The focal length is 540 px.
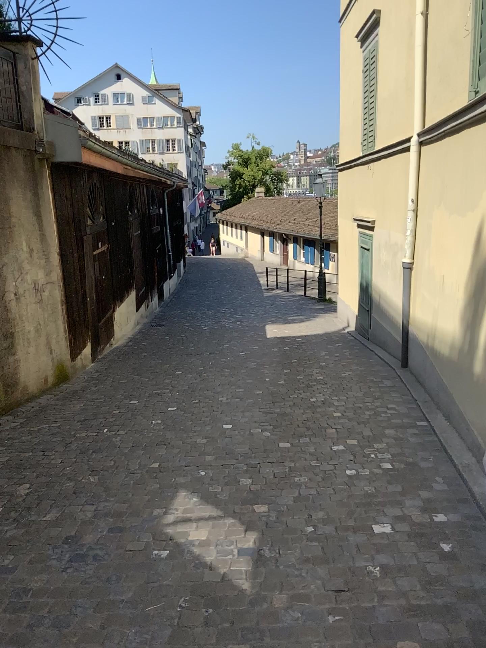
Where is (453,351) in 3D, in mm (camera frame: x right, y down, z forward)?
(1739, 248, 4492)

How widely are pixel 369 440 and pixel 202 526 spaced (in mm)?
1791

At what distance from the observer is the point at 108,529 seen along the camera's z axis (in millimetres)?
3074

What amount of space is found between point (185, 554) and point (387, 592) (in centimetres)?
101

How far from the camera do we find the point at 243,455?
4.16m

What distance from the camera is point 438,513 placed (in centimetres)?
303

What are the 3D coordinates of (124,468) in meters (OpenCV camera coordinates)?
(-0.90, 1.09, 4.03)

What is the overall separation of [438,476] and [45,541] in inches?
96.1

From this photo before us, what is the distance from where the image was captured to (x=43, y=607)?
7.85 ft

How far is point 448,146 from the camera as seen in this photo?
15.0ft

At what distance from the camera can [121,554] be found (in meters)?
2.79

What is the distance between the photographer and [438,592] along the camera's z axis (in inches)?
92.1

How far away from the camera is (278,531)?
9.63 ft

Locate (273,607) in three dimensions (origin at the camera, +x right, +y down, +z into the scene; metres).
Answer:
(0.12, 1.21, 2.29)

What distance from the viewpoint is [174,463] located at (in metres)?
4.07

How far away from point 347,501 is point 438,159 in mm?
3231
